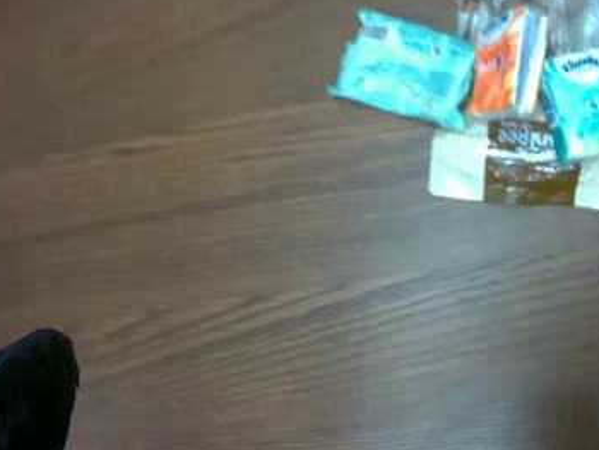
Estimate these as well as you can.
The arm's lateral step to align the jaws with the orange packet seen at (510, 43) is 10.3 cm right.
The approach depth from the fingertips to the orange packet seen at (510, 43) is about 31.3 cm.
